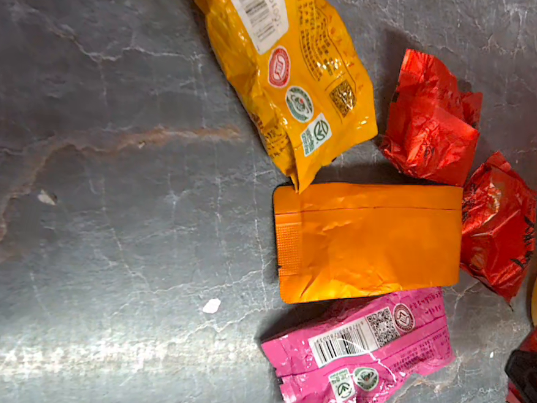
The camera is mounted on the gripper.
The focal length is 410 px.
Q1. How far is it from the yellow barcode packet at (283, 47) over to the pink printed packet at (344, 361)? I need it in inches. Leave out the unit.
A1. 5.7

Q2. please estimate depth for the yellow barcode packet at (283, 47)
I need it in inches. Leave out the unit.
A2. 6.5

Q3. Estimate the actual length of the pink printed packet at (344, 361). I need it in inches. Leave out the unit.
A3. 4.0

